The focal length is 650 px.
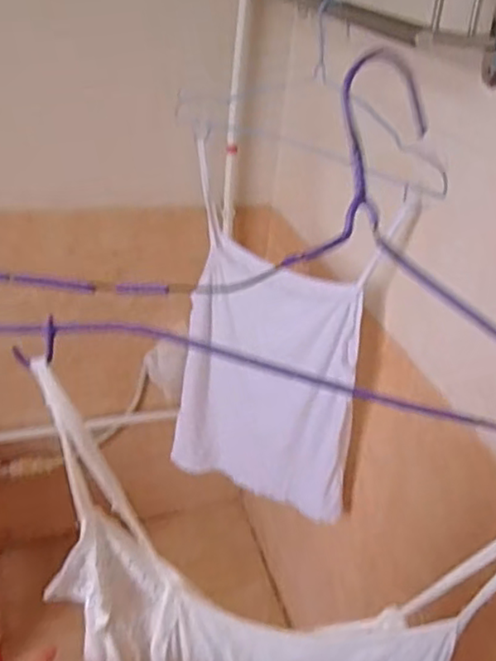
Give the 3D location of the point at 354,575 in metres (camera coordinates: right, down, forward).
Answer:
(0.184, 0.417, 1.113)

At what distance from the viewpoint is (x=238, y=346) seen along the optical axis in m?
1.000

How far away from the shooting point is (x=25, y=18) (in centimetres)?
113.2

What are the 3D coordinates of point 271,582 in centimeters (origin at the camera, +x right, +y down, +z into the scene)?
(5.7, 58.6, 153.2)

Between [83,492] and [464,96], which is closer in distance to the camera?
[83,492]

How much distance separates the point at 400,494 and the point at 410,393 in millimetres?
160

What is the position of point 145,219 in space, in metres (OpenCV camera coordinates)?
(-0.196, -0.216, 1.263)

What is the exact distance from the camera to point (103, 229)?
1229 mm

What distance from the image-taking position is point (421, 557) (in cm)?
91.3

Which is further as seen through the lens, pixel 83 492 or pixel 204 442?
pixel 204 442

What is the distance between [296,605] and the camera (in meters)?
1.398

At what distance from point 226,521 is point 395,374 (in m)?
0.893

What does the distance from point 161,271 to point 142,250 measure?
5.4 cm

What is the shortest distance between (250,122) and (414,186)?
0.492 meters

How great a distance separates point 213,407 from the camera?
109.6 cm

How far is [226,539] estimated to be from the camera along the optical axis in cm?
165.6

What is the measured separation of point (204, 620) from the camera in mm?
450

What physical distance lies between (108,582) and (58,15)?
40.85 inches

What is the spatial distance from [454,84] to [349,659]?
595 mm

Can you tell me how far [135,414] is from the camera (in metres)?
1.468

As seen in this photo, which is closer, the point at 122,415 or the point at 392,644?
the point at 392,644

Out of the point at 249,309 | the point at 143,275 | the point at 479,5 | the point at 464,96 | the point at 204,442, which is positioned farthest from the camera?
the point at 143,275

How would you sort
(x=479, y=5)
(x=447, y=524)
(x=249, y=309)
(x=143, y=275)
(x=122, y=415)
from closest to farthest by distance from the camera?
(x=479, y=5) < (x=447, y=524) < (x=249, y=309) < (x=143, y=275) < (x=122, y=415)
